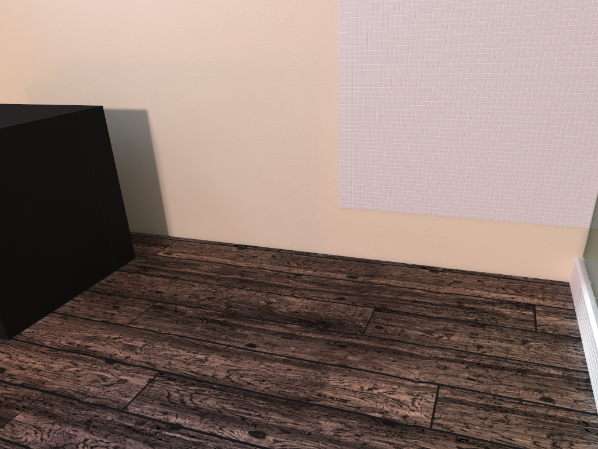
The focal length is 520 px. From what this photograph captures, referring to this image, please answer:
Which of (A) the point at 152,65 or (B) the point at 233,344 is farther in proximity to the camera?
(A) the point at 152,65

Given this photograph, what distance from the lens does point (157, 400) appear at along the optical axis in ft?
5.44

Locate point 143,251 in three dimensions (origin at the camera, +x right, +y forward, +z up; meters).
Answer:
(-0.82, 2.75, -0.03)

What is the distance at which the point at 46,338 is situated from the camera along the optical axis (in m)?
2.01

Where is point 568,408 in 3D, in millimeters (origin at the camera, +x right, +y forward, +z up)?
(811, 1556, -490)

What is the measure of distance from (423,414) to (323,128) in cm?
133

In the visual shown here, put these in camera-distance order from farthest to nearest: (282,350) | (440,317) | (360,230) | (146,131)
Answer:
(146,131)
(360,230)
(440,317)
(282,350)

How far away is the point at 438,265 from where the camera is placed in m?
2.44

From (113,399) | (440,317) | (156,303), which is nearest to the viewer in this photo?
(113,399)

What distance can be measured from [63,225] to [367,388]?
1.42 m

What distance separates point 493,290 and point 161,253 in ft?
5.38

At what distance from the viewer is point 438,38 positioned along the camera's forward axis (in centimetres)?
203

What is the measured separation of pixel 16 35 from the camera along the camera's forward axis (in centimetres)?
270

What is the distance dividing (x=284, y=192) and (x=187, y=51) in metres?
0.80

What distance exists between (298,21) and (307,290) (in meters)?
1.15

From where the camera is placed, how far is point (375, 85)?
7.16ft

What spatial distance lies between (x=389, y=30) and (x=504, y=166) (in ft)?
2.39

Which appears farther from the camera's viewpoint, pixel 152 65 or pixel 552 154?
pixel 152 65

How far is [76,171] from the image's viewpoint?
221 cm

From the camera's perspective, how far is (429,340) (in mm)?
1901

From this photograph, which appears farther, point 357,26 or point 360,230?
point 360,230

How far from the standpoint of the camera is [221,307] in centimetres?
218

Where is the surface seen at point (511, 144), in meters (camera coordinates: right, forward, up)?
(0.86, 2.09, 0.41)
